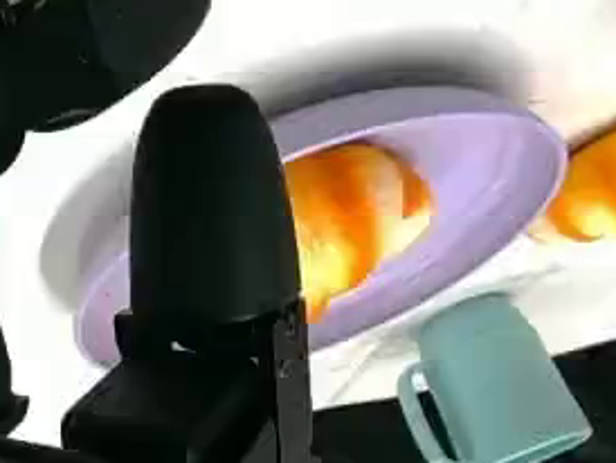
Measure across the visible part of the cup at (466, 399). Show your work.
Actual span ≈ 9.3 cm
Edges: (409, 429), (550, 358)
Apparent span = sqrt((550 - 409)^2 + (429 - 358)^2) = 158 px
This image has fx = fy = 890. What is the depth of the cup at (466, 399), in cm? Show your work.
Distance = focal length * actual span / apparent span = 890 * 9.3 / 158 = 52.4 cm
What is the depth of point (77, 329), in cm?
30.7
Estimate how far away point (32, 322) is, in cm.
36.1
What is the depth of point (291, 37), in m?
0.25
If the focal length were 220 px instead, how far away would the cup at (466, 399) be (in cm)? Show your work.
Distance = focal length * actual span / apparent span = 220 * 9.3 / 158 = 12.9 cm
